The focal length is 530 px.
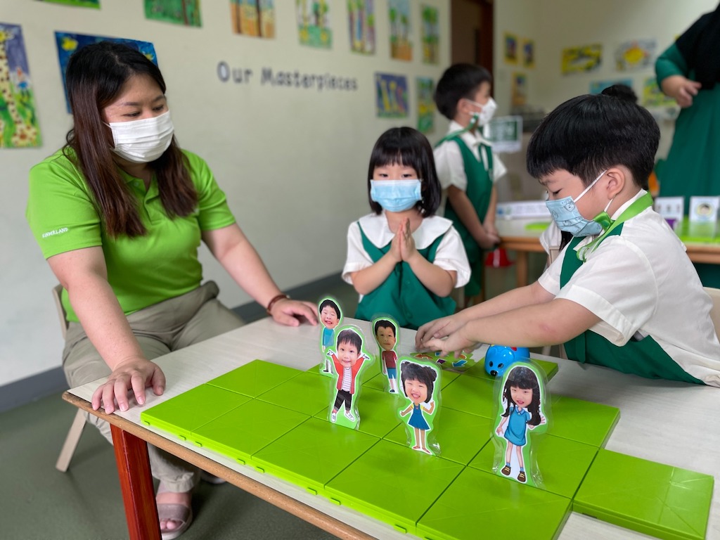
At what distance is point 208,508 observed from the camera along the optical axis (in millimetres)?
1555

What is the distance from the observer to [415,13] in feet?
14.6

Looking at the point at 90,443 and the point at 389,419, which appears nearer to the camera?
the point at 389,419

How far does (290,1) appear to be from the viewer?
3.30m

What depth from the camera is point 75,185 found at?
1.29 meters

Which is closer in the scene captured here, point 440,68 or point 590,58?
point 440,68

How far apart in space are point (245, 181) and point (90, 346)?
1.93 meters

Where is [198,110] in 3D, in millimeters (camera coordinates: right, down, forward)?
(-871, -863, 2863)

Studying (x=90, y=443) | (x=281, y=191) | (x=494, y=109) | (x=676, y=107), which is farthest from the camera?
(x=676, y=107)

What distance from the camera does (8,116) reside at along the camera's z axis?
215 centimetres

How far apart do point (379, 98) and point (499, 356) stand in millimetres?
3455

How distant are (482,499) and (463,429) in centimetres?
16

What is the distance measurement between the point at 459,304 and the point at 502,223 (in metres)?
0.63

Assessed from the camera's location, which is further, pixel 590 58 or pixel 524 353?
pixel 590 58

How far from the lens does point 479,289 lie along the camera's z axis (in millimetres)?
2500

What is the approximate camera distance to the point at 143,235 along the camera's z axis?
55.8 inches

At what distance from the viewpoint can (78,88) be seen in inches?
50.9

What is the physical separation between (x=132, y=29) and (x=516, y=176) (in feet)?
10.5

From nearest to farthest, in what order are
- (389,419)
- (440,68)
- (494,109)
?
(389,419)
(494,109)
(440,68)

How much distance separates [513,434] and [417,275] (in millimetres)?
898

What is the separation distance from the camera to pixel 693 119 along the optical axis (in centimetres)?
244

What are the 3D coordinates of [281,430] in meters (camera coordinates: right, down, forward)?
(-0.12, 0.25, 0.84)

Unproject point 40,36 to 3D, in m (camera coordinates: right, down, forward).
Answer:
(-1.34, -0.98, 2.22)
